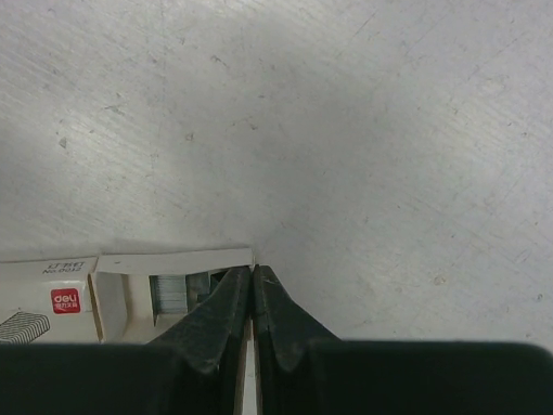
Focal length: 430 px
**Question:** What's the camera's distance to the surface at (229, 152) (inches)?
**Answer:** 5.4

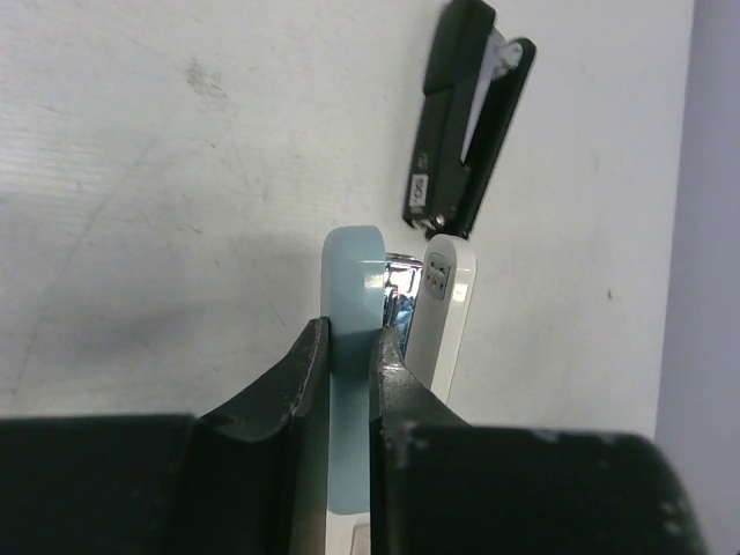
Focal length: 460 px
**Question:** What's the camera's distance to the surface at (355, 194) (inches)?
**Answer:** 10.2

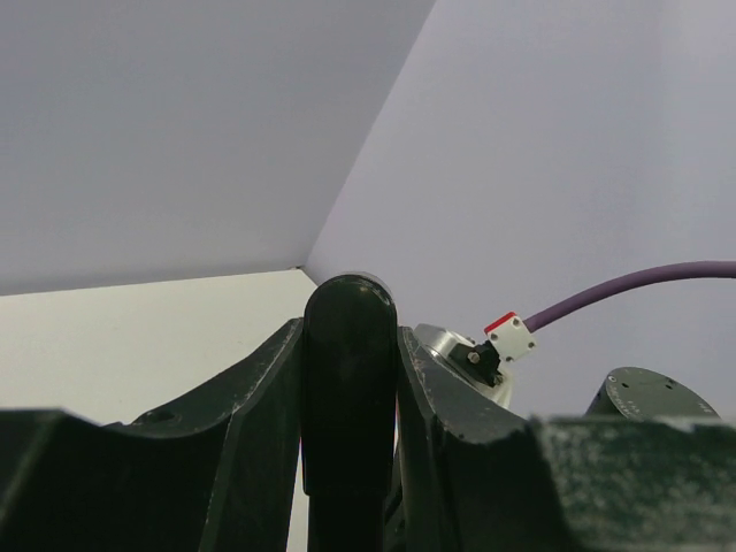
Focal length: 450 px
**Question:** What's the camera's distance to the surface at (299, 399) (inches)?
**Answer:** 5.3

